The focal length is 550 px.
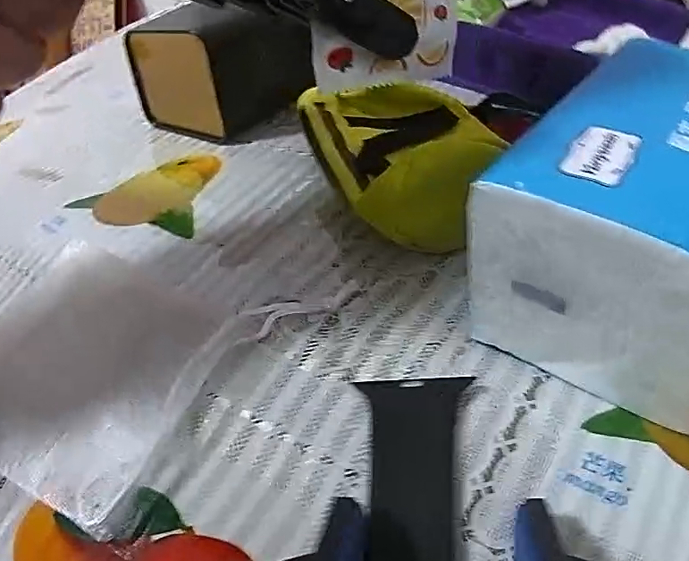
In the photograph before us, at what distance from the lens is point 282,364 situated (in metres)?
0.16

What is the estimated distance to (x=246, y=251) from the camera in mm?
203

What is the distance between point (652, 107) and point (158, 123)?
0.26 meters

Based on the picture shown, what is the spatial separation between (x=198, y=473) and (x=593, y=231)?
0.11 m

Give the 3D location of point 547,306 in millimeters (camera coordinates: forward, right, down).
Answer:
(132, 51, 6)

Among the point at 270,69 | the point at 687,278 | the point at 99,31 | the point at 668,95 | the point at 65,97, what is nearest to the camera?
the point at 687,278

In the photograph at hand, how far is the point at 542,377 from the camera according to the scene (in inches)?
5.70

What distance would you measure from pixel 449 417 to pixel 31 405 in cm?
13.7

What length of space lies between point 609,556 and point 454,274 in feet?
0.34

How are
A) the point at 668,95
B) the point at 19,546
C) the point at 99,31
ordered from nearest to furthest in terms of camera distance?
the point at 19,546
the point at 668,95
the point at 99,31

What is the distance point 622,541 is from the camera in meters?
0.11

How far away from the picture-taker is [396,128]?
23.1cm

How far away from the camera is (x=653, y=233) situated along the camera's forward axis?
0.339ft

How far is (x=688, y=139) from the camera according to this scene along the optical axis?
126 mm

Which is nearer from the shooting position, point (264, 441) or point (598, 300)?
point (598, 300)

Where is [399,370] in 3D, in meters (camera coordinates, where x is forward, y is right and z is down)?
(0.153, 0.015, 0.025)

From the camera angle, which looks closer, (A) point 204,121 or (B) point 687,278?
(B) point 687,278

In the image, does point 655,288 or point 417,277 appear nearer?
point 655,288

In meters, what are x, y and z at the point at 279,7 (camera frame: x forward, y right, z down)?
(0.175, -0.026, -0.095)

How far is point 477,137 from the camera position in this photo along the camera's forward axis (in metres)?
0.20

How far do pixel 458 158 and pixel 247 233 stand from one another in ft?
0.28

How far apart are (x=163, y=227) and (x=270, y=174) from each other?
0.05 meters

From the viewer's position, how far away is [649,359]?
119 millimetres
